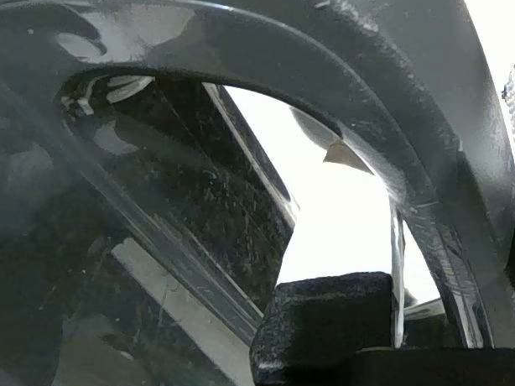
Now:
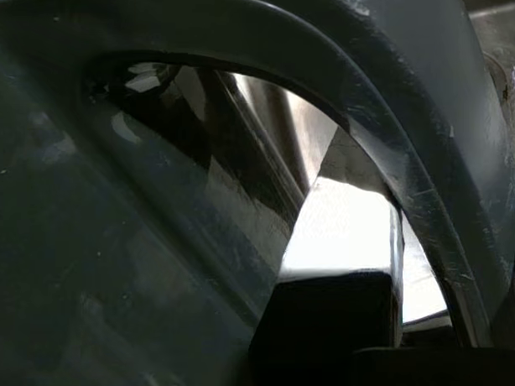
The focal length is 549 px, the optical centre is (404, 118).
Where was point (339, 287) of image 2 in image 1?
on the gripper
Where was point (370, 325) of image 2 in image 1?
on the gripper
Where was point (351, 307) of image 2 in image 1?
on the gripper
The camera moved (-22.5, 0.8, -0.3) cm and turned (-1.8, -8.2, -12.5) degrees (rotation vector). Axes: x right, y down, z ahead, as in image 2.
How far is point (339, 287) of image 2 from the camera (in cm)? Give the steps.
In image 1: it moves with the camera, so can't triangulate
Estimated depth ≈ 7.6 cm
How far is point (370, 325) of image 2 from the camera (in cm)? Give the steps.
In image 1: it moves with the camera, so can't triangulate
Estimated depth ≈ 7.3 cm
